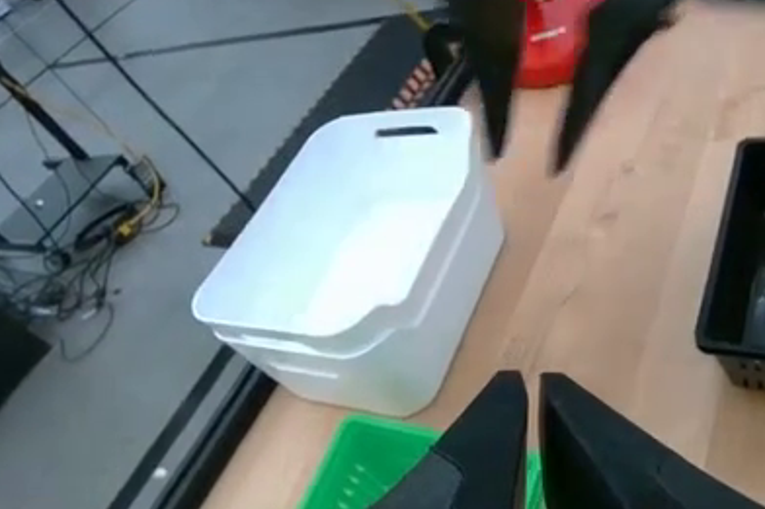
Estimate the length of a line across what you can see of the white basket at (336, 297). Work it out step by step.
Real size ≈ 17.3 cm
Opposite edges: (281, 179), (470, 318)
Apparent size = √((470 − 281)² + (318 − 179)²) = 235 px
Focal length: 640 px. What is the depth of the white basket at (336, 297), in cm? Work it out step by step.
Distance from the camera = focal length × real size / apparent size = 640 × 17.3 / 235 = 47.1 cm
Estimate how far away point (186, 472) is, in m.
0.42
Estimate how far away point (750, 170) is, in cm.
38.3
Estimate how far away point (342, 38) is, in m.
2.86
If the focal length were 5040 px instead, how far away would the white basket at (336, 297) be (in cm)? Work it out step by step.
Distance from the camera = focal length × real size / apparent size = 5040 × 17.3 / 235 = 371.0 cm
